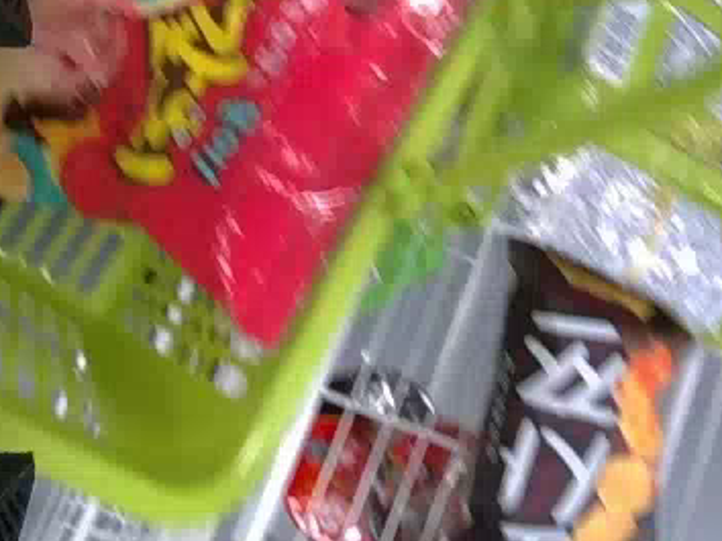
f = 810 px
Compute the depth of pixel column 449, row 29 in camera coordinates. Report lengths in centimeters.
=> 28.9
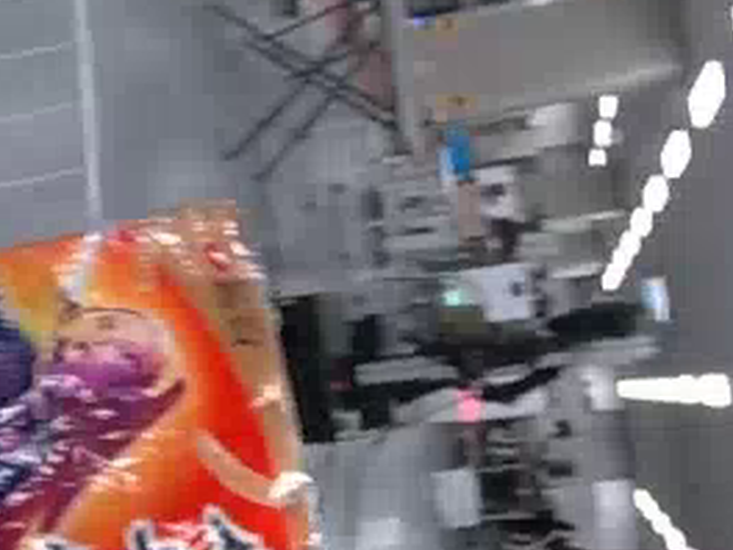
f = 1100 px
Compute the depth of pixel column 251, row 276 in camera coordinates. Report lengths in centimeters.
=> 40.6
